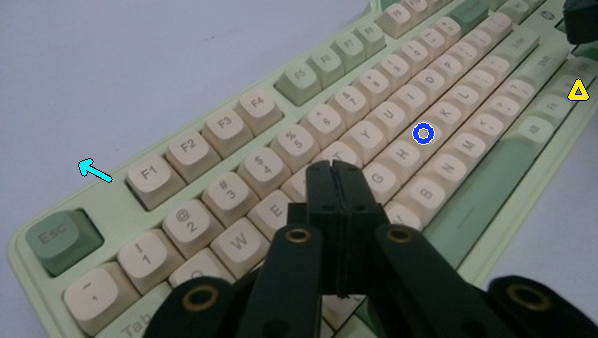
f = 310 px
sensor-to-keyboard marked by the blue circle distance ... 150 millimeters
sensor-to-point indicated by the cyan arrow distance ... 171 millimeters
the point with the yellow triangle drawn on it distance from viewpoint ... 174 millimeters
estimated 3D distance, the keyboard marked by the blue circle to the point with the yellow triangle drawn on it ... 105 millimeters
